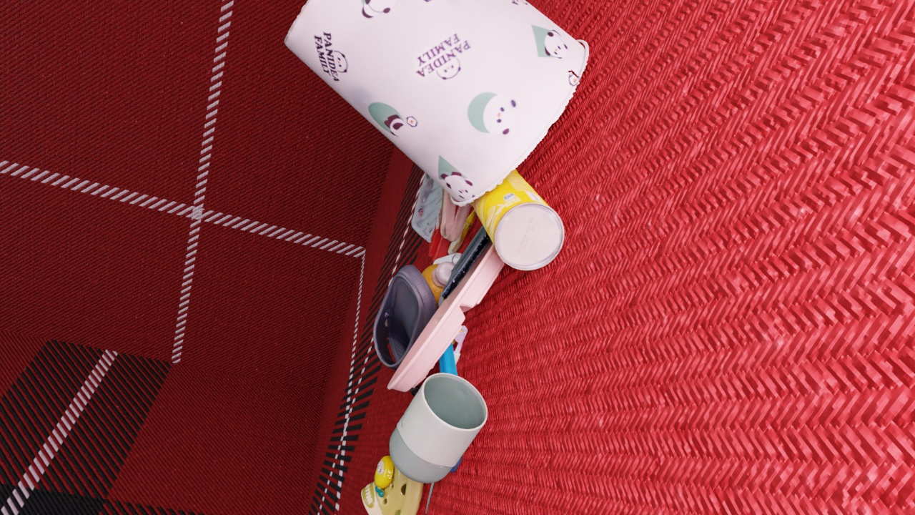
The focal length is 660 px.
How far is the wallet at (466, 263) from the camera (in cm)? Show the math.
Edges: (487, 233), (441, 299)
True span across the view ~ 10.0 cm
Span in the image = sqrt((487 - 441)**2 + (299 - 233)**2) = 80 px
Distance from the camera = focal length * true span / span in the image = 660 * 10.0 / 80 = 82.5 cm
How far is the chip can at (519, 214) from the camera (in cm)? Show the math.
Edges: (492, 189), (550, 262)
True span across the view ~ 10.3 cm
Span in the image = sqrt((550 - 492)**2 + (262 - 189)**2) = 93 px
Distance from the camera = focal length * true span / span in the image = 660 * 10.3 / 93 = 73.1 cm
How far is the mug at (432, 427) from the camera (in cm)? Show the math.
Edges: (467, 380), (407, 477)
True span across the view ~ 13.2 cm
Span in the image = sqrt((467 - 407)**2 + (477 - 380)**2) = 114 px
Distance from the camera = focal length * true span / span in the image = 660 * 13.2 / 114 = 76.4 cm
